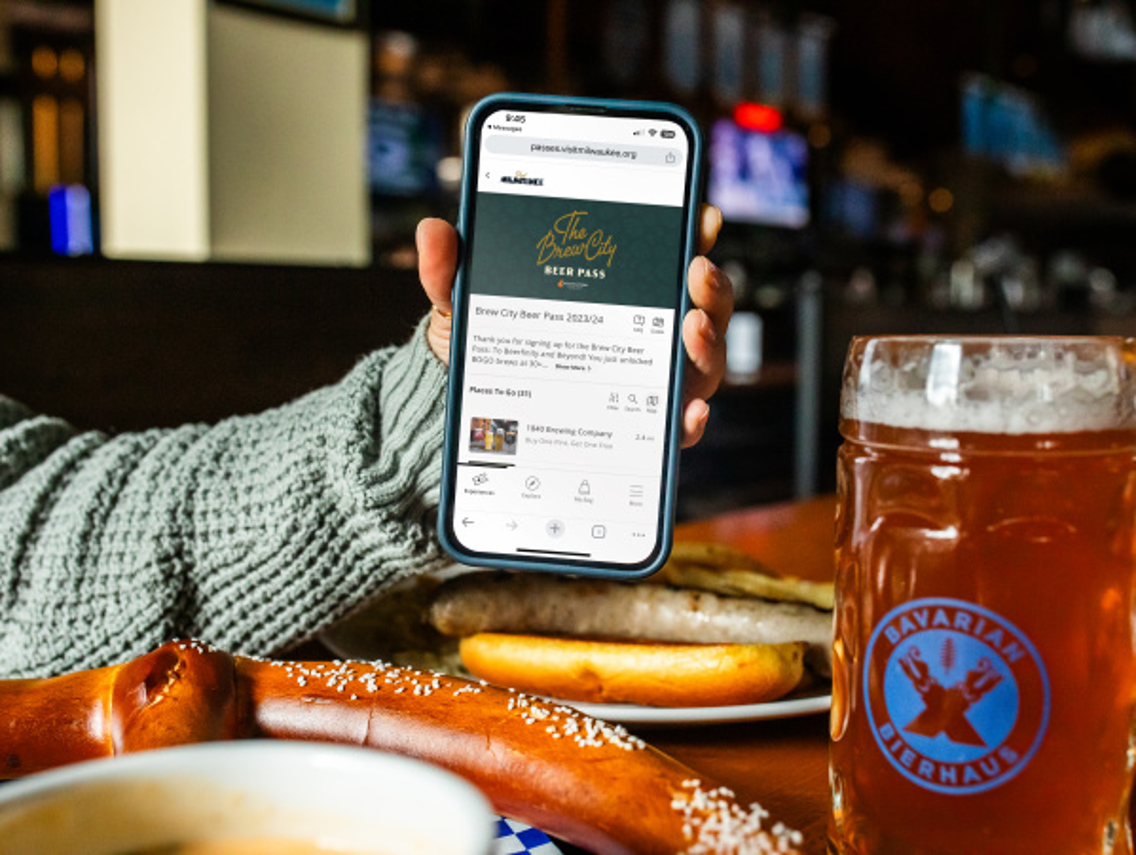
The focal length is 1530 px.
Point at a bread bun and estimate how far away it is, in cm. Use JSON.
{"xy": [636, 668], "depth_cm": 55.1}
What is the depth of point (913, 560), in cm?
44.8
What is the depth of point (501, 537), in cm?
59.2
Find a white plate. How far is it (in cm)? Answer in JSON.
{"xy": [710, 713], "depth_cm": 53.5}
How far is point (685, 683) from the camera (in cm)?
54.6
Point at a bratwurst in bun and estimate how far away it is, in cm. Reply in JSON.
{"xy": [643, 632], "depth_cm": 58.8}
